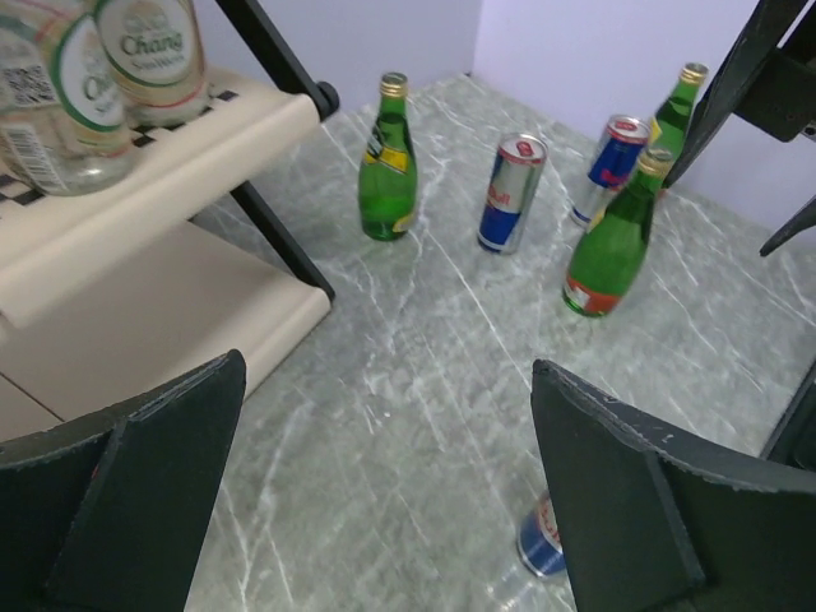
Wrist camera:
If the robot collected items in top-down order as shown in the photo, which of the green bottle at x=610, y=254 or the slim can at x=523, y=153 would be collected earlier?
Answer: the slim can
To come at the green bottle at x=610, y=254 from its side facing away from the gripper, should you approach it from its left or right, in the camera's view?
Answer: right
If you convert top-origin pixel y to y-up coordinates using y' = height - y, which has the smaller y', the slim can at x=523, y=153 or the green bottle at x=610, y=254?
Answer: the green bottle
